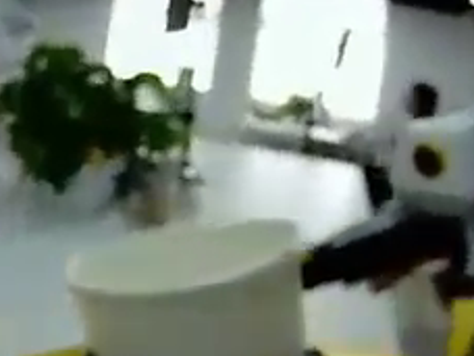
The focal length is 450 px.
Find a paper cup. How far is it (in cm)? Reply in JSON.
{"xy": [192, 315], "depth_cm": 8.0}
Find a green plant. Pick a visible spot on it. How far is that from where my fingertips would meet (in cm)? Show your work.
Where the fingertips would meet: at (185, 333), depth ≈ 12.4 cm
Green plant: at (71, 117), depth ≈ 69.3 cm
Ahead = object depth − fingertip depth = 69.3 − 12.4 = 56.9 cm
Right of the fingertips ≈ -19.5 cm
Down from the fingertips ≈ -12.2 cm
Total distance = √(ahead² + right² + down²) = √(56.9² + (-19.5)² + (-12.2)²) = 61.4 cm
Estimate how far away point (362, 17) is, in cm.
500.3
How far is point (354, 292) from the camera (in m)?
0.61
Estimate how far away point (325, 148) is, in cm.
310.7
